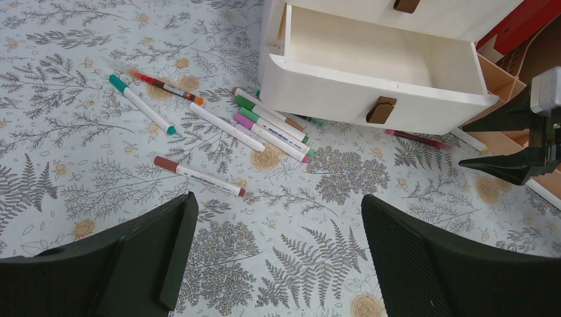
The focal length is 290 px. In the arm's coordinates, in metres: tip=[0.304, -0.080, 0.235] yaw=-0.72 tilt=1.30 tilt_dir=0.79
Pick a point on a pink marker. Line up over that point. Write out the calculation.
Pink marker: pixel (242, 120)
Going straight down, the gripper lands at: (243, 249)
Gap right in the picture ~ -0.012 m
Gap up in the picture ~ 0.178 m
Picture right, in the arm's axes = (cos(yaw), sin(yaw)) = (cos(-0.72), sin(-0.72)) = (0.752, -0.659)
Picture up, in the arm's axes = (-sin(yaw), cos(yaw)) = (0.659, 0.752)
Move = gap right * picture right + gap up * picture up = -0.012 * (0.752, -0.659) + 0.178 * (0.659, 0.752) = (0.108, 0.142) m
New position = tip + move = (0.304, -0.080) + (0.108, 0.142) = (0.412, 0.062) m
Distance to move = sqrt(0.108**2 + 0.142**2) = 0.178 m
Lined up already (within 0.02 m)? 0.178 >= 0.02, so no
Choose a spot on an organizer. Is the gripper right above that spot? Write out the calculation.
Organizer: pixel (355, 52)
Going straight down, the gripper lands at: (243, 249)
Gap right in the picture ~ 0.133 m
Gap up in the picture ~ 0.255 m
Picture right, in the arm's axes = (cos(yaw), sin(yaw)) = (cos(-0.72), sin(-0.72)) = (0.752, -0.659)
Picture up, in the arm's axes = (-sin(yaw), cos(yaw)) = (0.659, 0.752)
Move = gap right * picture right + gap up * picture up = 0.133 * (0.752, -0.659) + 0.255 * (0.659, 0.752) = (0.268, 0.104) m
New position = tip + move = (0.304, -0.080) + (0.268, 0.104) = (0.572, 0.024) m
Distance to move = sqrt(0.268**2 + 0.104**2) = 0.287 m
Lined up (within 0.02 m)? 0.287 >= 0.02, so no
